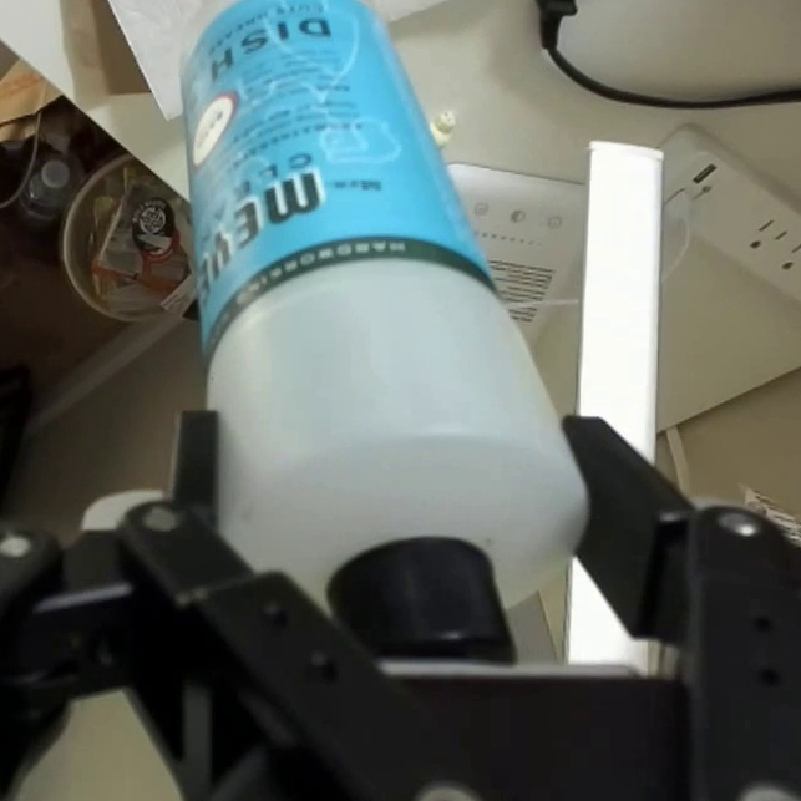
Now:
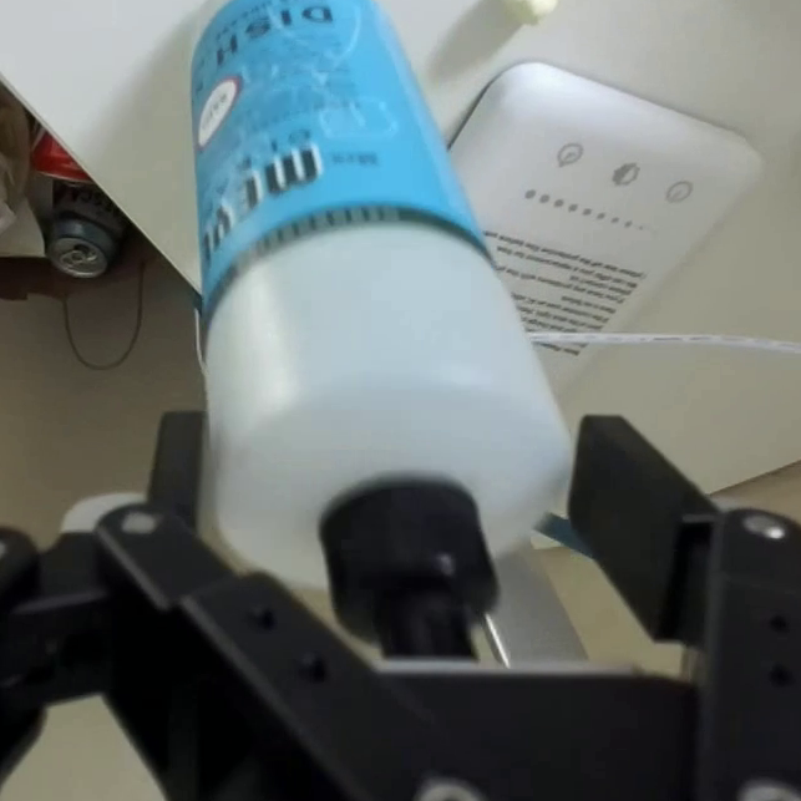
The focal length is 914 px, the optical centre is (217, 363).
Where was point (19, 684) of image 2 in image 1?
on the gripper
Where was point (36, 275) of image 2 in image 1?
hidden
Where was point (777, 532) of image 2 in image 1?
on the gripper
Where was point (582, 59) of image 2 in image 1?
[480, 159]
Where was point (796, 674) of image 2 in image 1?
on the gripper
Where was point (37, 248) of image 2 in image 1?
hidden
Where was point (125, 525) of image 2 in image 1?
on the gripper
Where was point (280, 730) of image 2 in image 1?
on the gripper
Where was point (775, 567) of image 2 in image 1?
on the gripper
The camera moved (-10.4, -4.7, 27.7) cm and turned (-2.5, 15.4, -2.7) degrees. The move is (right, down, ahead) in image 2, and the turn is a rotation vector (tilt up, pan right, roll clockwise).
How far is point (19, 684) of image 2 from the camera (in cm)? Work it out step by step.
Match in image 1: it moves with the camera, so can't triangulate
Estimated depth ≈ 11.3 cm
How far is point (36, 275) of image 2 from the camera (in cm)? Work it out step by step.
Match in image 1: hidden, so can't triangulate
Estimated depth ≈ 84.0 cm
